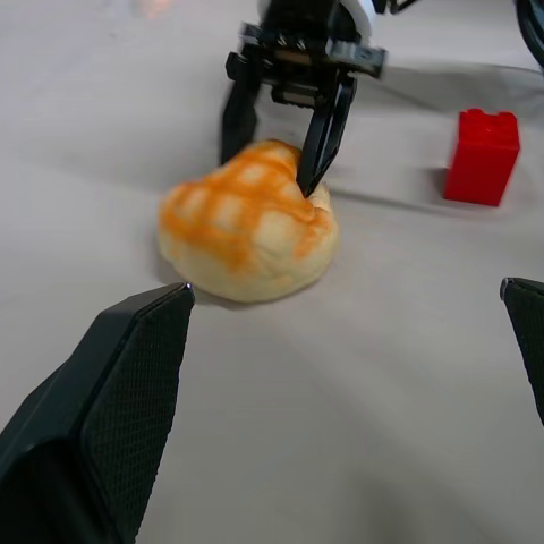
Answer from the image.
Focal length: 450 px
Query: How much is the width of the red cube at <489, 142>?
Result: 0.029 metres
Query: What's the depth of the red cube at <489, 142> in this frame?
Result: 0.212 metres
